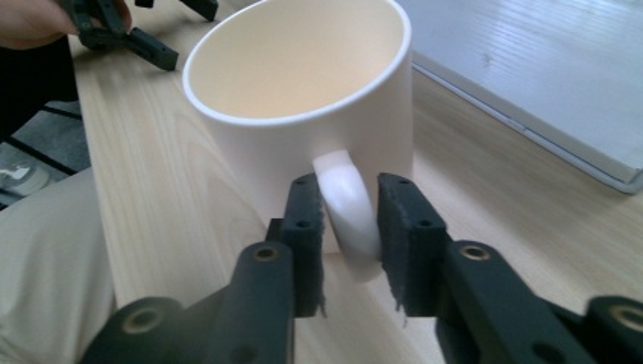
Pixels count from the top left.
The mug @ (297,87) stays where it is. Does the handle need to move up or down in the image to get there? Up.
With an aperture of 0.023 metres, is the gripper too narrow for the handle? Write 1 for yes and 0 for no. 0
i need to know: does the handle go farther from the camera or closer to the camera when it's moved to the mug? Farther.
